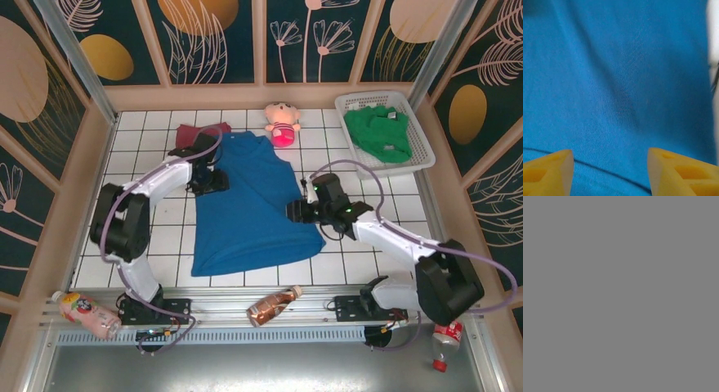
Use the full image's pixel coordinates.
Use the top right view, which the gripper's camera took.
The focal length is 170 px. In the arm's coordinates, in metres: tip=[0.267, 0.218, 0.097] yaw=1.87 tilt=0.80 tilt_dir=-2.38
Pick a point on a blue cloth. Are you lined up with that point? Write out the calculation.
Blue cloth: at (597, 69)
Spot straight below the gripper: (643, 147)
Error right in the picture: about -0.049 m
Error up in the picture: about 0.090 m
Picture right, in the arm's axes = (cos(yaw), sin(yaw)) = (cos(1.87), sin(1.87)) = (-0.295, 0.956)
Picture up, in the arm's axes = (-sin(yaw), cos(yaw)) = (-0.956, -0.295)
Move = error right * picture right + error up * picture up = -0.049 * (-0.295, 0.956) + 0.090 * (-0.956, -0.295) = (-0.072, -0.073) m
Target = tip + move = (0.267, 0.218) + (-0.072, -0.073) = (0.195, 0.145) m
Length of the move = sqrt((-0.072)^2 + (-0.073)^2) = 0.103 m
Lined up (within 0.02 m)? 0.103 >= 0.02, so no
